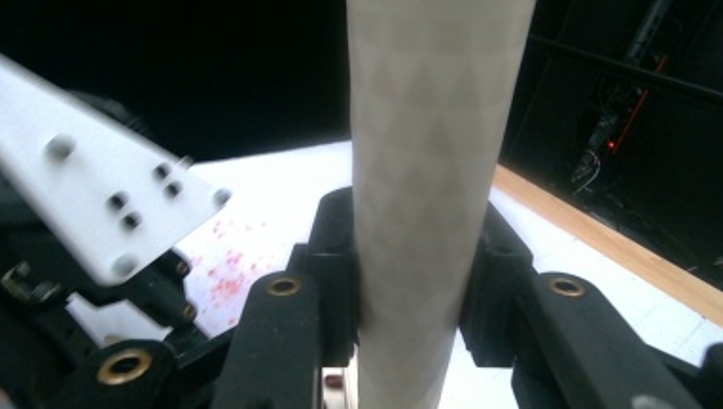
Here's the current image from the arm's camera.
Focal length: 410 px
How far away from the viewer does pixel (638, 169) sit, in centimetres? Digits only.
166.5
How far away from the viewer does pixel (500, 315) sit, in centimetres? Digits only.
7.8
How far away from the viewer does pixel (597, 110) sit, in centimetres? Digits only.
166.4
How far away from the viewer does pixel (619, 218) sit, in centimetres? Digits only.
175.7
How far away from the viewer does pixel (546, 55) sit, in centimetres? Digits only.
120.7
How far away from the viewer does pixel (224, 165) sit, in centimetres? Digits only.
43.8
